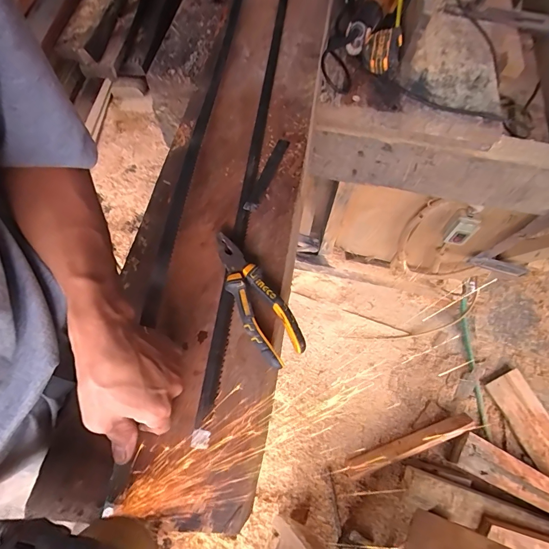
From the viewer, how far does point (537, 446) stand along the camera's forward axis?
3.740 feet

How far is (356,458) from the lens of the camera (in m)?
1.124

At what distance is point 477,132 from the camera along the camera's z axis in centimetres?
64.6

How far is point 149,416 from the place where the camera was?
30.3 cm

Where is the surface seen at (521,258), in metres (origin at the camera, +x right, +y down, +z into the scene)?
(0.740, -0.048, 1.032)

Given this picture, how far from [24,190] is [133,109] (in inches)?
66.77

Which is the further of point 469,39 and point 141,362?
point 469,39

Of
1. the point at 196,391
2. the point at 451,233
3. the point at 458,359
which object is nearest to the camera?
the point at 196,391

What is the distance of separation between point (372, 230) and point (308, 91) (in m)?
0.604

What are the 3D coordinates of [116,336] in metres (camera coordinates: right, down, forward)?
(-0.139, 0.055, 0.303)

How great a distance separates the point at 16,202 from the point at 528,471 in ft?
4.747

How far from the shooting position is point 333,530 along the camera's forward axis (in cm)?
105.2

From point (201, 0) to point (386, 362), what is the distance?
3.967 ft

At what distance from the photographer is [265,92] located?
1.950ft

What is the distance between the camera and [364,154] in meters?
0.754

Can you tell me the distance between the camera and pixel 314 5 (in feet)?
2.431

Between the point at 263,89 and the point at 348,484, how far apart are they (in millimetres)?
1126

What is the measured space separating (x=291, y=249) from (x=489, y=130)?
0.478 metres

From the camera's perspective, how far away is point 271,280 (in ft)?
1.399

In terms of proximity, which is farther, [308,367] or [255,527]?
[308,367]

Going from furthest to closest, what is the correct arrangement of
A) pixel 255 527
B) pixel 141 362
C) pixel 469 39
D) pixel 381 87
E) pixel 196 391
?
pixel 255 527 > pixel 469 39 > pixel 381 87 > pixel 196 391 > pixel 141 362

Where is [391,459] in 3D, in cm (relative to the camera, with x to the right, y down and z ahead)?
(37.4, 59.1, 110.2)

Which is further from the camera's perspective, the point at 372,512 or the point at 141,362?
the point at 372,512
